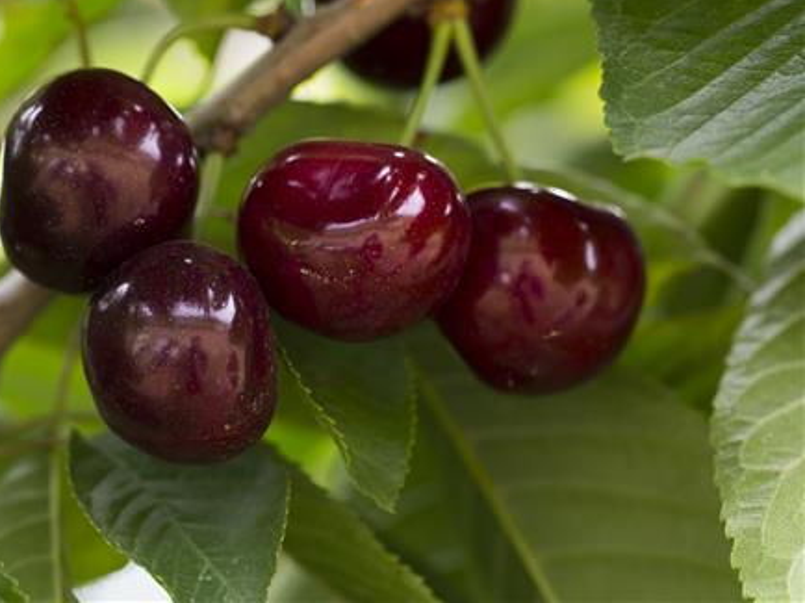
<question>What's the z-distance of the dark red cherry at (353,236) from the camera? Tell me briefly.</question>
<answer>Around 11.0 inches.</answer>
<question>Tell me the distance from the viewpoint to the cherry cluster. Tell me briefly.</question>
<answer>11.1 inches from the camera.</answer>
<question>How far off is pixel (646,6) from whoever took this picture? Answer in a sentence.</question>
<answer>Its depth is about 11.5 inches.</answer>
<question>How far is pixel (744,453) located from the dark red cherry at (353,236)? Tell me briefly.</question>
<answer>About 2.1 inches apart.</answer>
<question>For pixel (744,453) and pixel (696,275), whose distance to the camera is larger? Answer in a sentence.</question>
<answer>My answer is pixel (696,275).</answer>
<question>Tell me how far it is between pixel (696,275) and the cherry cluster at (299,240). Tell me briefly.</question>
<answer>4.6 inches or so.</answer>
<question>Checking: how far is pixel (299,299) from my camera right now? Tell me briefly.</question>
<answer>Maybe 11.1 inches.</answer>
